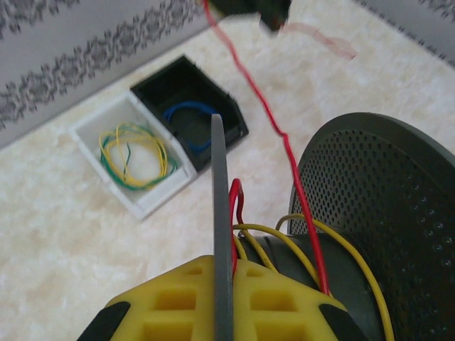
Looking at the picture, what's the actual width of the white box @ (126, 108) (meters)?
Best guess: 0.121 meters.
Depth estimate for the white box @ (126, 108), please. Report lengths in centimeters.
The white box @ (126, 108) sits about 48.0 centimeters away.
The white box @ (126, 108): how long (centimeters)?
My estimate is 18.5 centimeters.
